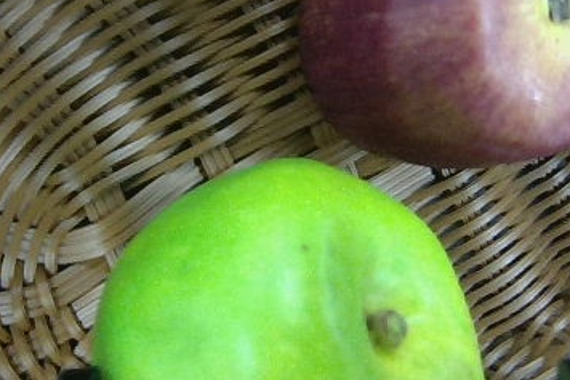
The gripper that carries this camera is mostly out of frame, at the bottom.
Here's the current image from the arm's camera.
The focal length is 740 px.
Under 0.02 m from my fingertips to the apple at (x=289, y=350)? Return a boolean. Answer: False
